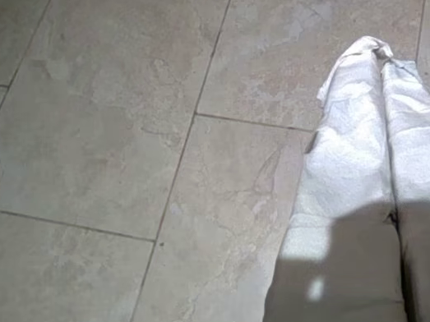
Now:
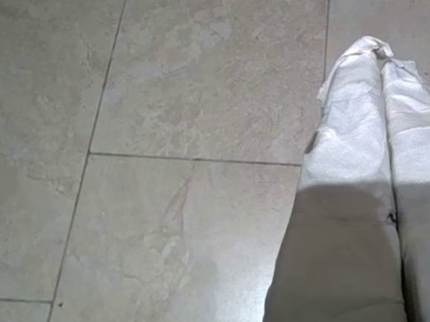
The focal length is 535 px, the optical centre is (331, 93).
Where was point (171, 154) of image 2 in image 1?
[267, 121]
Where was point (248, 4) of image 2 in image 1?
out of view
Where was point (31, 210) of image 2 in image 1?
[143, 159]
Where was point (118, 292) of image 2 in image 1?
[212, 239]
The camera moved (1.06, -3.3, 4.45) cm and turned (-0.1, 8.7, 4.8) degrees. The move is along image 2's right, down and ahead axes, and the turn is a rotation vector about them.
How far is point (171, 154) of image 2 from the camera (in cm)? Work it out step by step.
Same point in image 1: (267, 121)
Lens distortion: small
With the camera's turn undone = (267, 121) rotated by (0.1, -8.7, -4.8) degrees = (185, 130)
Parallax in y = 130 - 154 = -24 px
Pixels from centre = 130 - 93 = 37 px
Depth = (focal length × move down - pixels from centre × move ahead) / parallax = (535 × (-3.3) - 37 × 4.45) / (-24) = (-1765.5 - 164.65) / (-24) = -1930.15 / (-24) = 80.4 cm
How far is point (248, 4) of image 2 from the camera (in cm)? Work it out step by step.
Same point in image 1: out of view, so can't triangulate
Depth ≈ 90.2 cm
